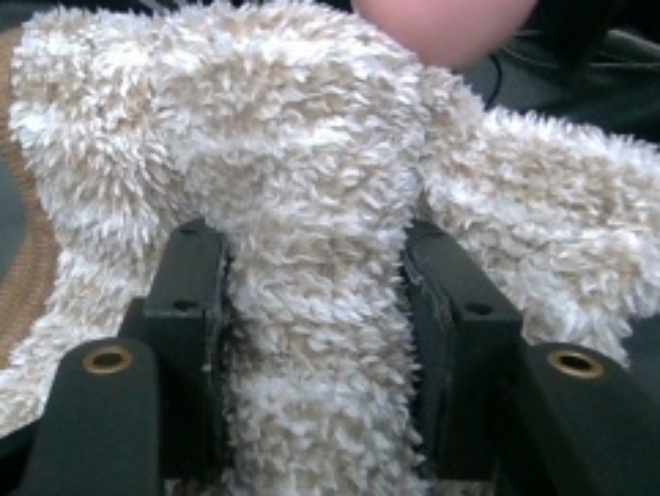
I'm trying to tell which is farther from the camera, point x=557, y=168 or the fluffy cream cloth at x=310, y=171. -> Point x=557, y=168.
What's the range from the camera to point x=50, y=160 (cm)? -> Roughly 12.5cm.
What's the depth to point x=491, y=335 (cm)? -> Roughly 8.4cm.
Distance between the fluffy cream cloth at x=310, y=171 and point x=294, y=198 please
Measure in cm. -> Roughly 0.6cm.
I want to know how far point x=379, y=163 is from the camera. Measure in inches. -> Roughly 4.4in.
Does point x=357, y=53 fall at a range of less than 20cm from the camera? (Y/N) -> Y.
